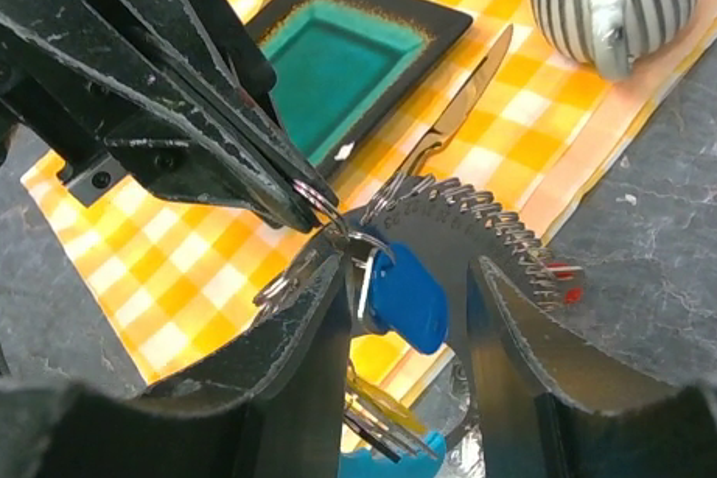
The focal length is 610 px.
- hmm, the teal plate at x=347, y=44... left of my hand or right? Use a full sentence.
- Compared with the jaws, the teal plate is off to the left.
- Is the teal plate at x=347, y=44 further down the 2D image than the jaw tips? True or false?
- False.
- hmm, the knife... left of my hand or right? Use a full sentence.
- Compared with the jaws, the knife is off to the right.
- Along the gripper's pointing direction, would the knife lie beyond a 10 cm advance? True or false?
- true
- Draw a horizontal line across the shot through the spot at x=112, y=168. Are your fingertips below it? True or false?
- True.
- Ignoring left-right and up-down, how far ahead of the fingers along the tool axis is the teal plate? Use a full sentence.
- The forward distance from the fingertips along the gripper's pointing direction to the teal plate is 32.8 cm.
